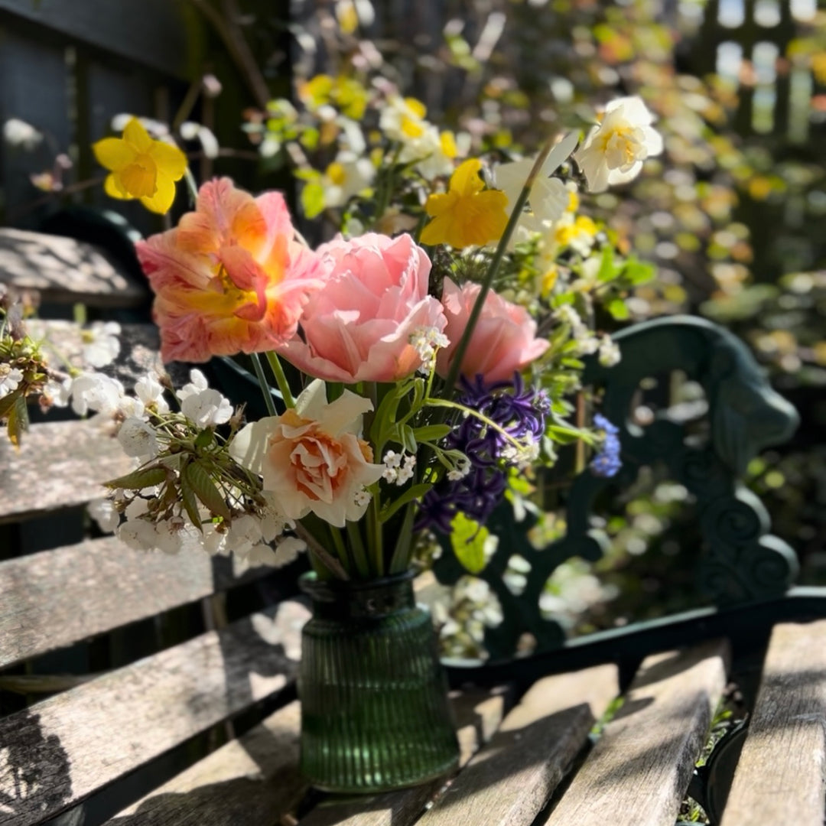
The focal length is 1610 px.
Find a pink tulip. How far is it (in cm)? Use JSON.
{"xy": [227, 275], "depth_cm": 85.7}
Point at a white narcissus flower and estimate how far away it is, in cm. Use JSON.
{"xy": [312, 455], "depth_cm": 85.8}
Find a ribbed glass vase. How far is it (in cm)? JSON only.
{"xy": [372, 689], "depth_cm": 101.2}
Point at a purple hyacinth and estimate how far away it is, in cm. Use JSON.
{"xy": [484, 450], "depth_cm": 96.6}
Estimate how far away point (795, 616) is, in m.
1.204
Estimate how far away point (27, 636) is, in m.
0.980
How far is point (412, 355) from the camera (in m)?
0.881
